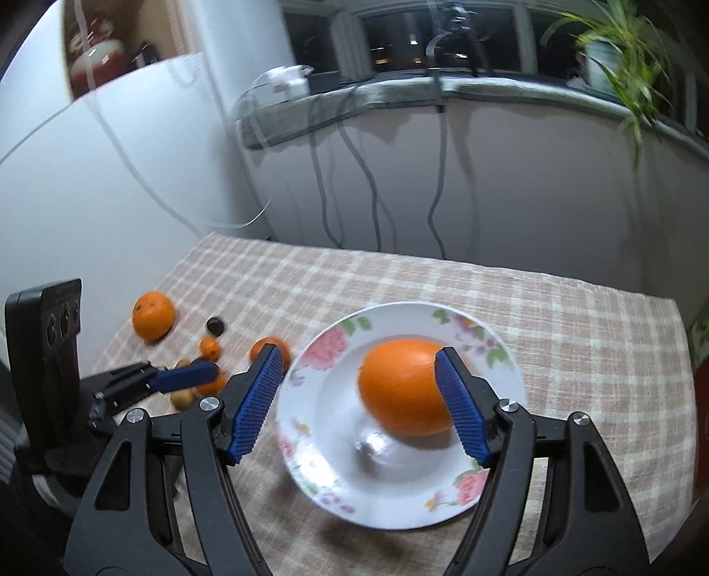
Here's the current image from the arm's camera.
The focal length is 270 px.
[INFO] depth to pixel (291, 379): 20.0 centimeters
[INFO] depth to pixel (214, 384): 21.6 centimeters
[INFO] depth to pixel (586, 332): 19.4 centimeters
[INFO] depth to pixel (480, 488): 11.6 centimeters
[INFO] depth to pixel (300, 116): 42.2 centimeters
